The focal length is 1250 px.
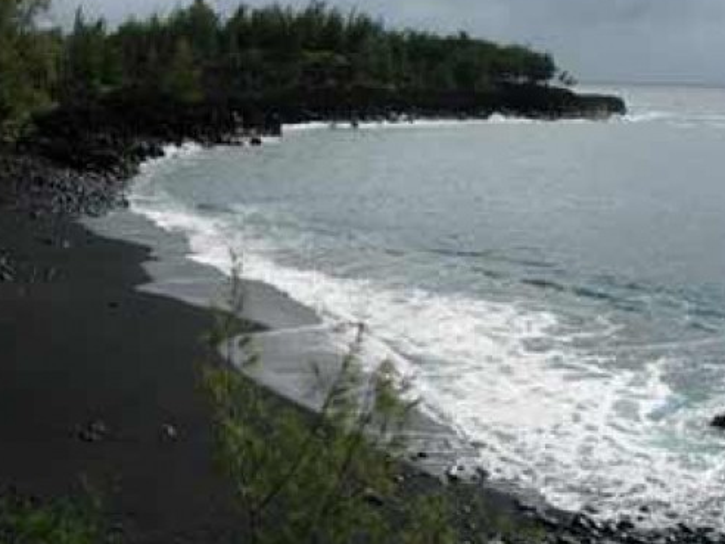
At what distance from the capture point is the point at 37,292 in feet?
87.3

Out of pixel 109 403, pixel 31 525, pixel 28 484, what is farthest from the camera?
pixel 109 403

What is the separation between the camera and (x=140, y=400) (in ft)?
61.5

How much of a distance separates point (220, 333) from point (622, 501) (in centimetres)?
1095

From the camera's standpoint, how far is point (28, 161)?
2131 inches

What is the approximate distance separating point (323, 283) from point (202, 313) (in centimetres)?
720

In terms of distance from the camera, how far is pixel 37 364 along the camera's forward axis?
2041 cm

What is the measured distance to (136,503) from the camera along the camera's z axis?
14501mm

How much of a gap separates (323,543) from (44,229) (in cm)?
3269

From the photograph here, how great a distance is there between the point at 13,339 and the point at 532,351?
33.6 ft

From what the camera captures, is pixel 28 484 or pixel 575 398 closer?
pixel 28 484

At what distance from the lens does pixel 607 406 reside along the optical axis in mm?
21284

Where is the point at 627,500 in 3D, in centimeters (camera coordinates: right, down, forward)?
(344, 297, 1634)

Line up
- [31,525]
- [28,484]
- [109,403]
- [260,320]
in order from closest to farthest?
[31,525] → [28,484] → [109,403] → [260,320]

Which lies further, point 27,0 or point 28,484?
point 27,0

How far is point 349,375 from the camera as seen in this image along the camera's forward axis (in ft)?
21.6

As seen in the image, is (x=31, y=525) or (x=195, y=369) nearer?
(x=31, y=525)

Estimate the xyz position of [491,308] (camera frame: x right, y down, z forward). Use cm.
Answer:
(317, 90, 3082)

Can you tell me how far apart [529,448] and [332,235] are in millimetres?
28002

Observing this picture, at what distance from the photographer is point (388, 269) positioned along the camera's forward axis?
37695mm

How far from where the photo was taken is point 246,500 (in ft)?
19.7

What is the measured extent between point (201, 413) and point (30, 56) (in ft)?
97.4

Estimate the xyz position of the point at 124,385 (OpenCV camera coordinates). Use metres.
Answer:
(-3.71, 1.77, 19.52)
